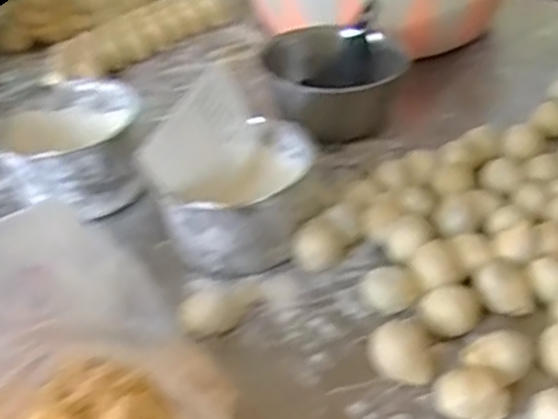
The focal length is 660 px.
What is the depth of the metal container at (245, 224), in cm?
63.2
